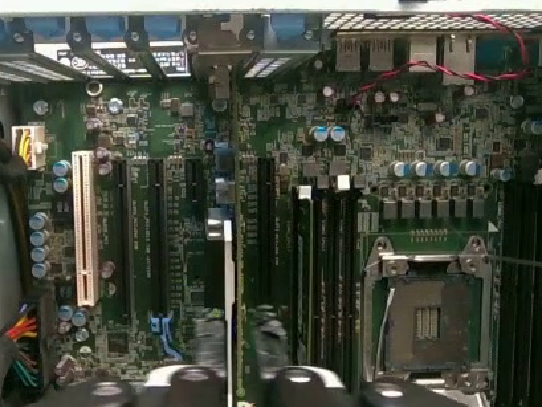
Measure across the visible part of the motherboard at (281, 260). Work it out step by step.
True span ≈ 28.4 cm
Opposite edges: (55, 297), (539, 219)
Apparent span = sqrt((539 - 55)^2 + (297 - 219)^2) = 490 px
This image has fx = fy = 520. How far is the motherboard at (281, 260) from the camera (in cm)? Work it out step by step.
Depth = focal length * true span / apparent span = 520 * 28.4 / 490 = 30.1 cm
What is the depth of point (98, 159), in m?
0.290
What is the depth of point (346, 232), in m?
0.299
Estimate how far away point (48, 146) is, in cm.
29.4
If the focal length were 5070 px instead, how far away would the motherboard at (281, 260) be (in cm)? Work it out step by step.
Depth = focal length * true span / apparent span = 5070 * 28.4 / 490 = 293.9 cm
